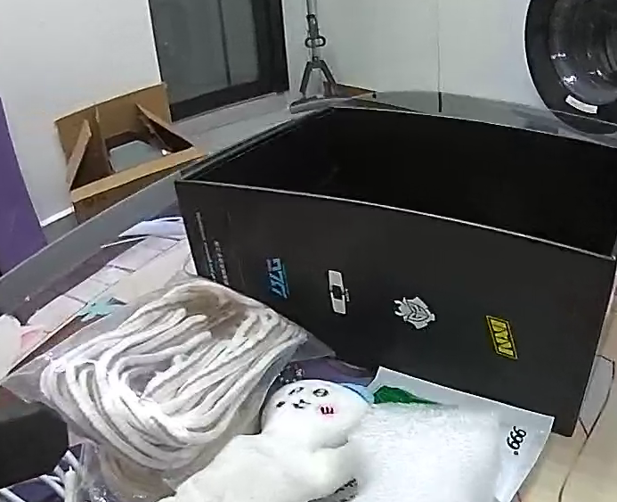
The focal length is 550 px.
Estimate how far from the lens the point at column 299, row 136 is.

Estimated at 0.287 m.

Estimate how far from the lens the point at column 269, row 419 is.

Estimated at 0.163 m.

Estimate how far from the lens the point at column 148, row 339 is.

Estimated at 0.171 m.

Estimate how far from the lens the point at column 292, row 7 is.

Estimated at 2.340 m.

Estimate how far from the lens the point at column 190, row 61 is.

Estimated at 2.273 m.

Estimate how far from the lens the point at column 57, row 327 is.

Estimated at 0.290 m.

